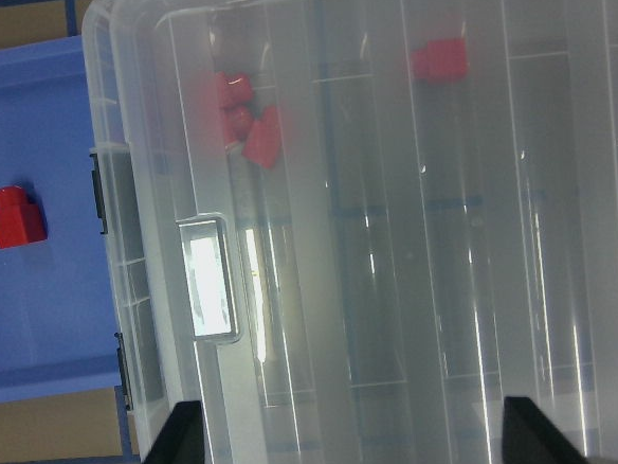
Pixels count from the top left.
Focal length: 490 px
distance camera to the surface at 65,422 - 0.509m
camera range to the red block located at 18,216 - 0.467m
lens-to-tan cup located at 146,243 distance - Not visible
